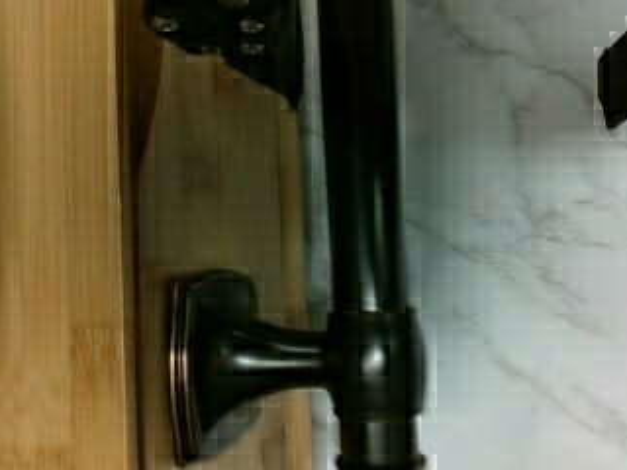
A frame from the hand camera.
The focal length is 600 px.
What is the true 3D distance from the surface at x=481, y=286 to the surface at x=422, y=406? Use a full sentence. The 3D distance between the surface at x=481, y=286 and the surface at x=422, y=406 comes to 0.090 meters.
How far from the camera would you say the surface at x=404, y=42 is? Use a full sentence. Looking through the camera, the surface at x=404, y=42 is about 0.250 meters away.
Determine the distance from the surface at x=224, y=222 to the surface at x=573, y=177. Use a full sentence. Measured in 3D, the distance from the surface at x=224, y=222 to the surface at x=573, y=177 is 0.133 meters.
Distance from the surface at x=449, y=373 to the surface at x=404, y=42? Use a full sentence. As the crow flies, the surface at x=404, y=42 to the surface at x=449, y=373 is 0.137 meters.
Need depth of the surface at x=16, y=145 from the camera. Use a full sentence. From the viewpoint of this photo, the surface at x=16, y=145 is 0.144 meters away.
